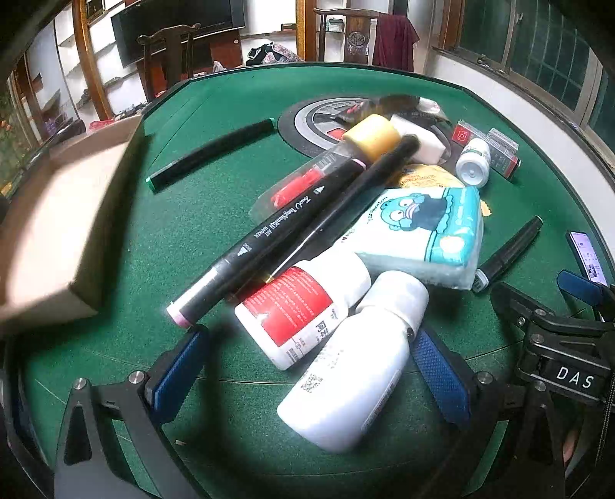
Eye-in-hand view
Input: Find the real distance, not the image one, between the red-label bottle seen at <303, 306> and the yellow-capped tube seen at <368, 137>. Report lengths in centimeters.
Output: 15.0 cm
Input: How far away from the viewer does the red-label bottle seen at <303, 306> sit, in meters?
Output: 0.103 m
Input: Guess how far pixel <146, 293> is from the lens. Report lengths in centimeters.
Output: 14.1 cm
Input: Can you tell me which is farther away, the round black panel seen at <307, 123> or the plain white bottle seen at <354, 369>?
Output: the round black panel
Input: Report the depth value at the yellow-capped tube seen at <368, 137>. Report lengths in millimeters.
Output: 173 mm
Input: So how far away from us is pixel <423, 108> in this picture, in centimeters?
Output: 19.5 cm
